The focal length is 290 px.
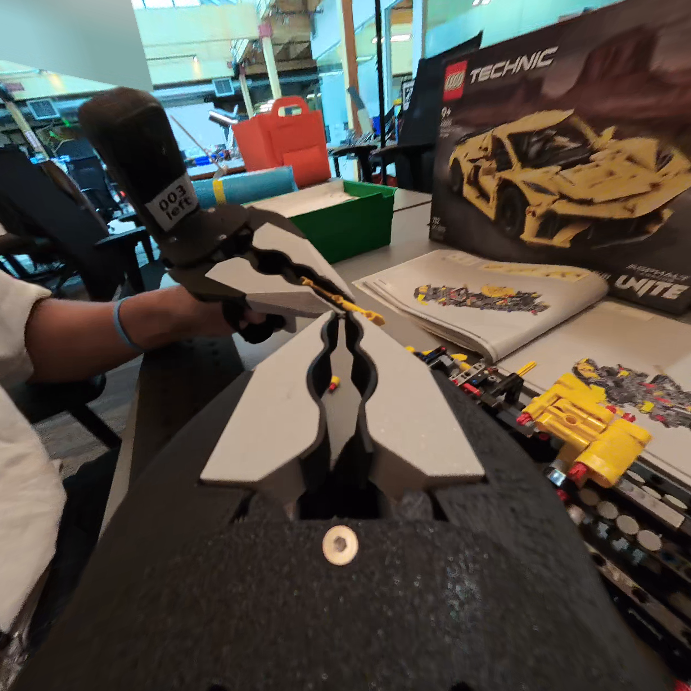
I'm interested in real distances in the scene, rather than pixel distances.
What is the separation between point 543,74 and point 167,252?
0.45 meters

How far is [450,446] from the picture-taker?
7.1 cm

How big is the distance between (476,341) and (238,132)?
5.210 ft

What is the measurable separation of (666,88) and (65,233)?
1475mm

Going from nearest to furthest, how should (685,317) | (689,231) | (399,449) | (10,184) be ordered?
1. (399,449)
2. (689,231)
3. (685,317)
4. (10,184)

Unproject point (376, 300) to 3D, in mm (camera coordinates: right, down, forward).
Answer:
(45, -65, 422)

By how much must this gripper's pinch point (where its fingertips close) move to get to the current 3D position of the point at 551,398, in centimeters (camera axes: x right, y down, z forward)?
(12.0, 4.6, 1.6)

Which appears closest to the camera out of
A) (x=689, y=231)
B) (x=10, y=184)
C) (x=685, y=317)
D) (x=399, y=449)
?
(x=399, y=449)

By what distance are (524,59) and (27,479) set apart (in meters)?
0.65

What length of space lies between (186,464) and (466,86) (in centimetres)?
56.6

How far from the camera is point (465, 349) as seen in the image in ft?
1.02

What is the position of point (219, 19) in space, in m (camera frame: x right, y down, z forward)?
(-2.054, -5.305, 4.720)

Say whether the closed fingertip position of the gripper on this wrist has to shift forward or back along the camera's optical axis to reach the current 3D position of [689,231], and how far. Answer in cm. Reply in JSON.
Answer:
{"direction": "forward", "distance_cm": 12.5}

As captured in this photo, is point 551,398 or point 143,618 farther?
point 551,398

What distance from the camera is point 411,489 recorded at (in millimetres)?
65

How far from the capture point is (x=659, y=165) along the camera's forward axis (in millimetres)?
278

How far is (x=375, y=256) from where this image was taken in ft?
1.83

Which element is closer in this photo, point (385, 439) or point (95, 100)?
point (385, 439)

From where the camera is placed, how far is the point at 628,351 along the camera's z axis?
27.1 cm

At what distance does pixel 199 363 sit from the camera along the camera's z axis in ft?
1.03

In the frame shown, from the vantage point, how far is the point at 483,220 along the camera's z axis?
46.3 centimetres

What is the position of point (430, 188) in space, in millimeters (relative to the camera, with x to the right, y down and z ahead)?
(355, -656, 1209)

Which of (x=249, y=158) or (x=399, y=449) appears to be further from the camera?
(x=249, y=158)

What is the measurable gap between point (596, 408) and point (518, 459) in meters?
0.13

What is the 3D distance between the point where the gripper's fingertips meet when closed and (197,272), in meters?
0.12

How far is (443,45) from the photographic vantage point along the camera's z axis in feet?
14.41

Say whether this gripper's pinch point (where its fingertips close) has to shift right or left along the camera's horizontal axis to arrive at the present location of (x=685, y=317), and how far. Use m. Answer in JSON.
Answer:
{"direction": "right", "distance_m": 0.359}
